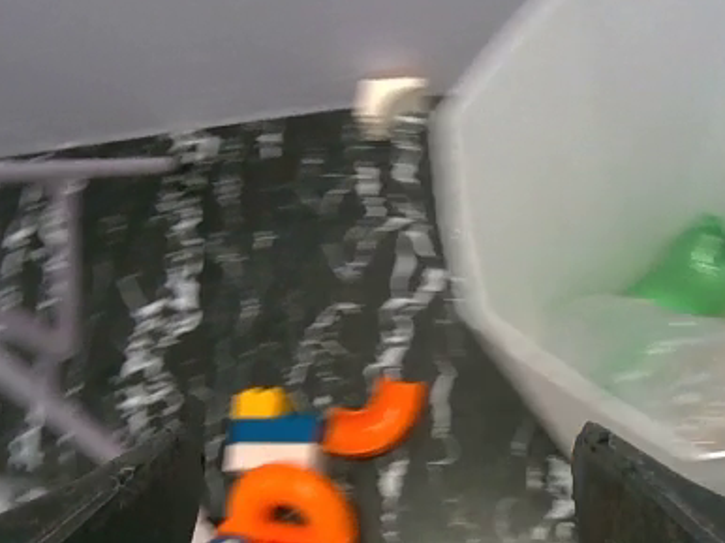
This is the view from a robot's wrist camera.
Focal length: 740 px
[request] The bin @ (617, 111) would end up on which side, right or left, if the picture were turned through 360°?
A: left B: right
[reply] B
[request] Which way does the bin @ (617, 111) travel if it's shoved inward, toward the photo's middle, left or right?
A: right B: left
[reply] B
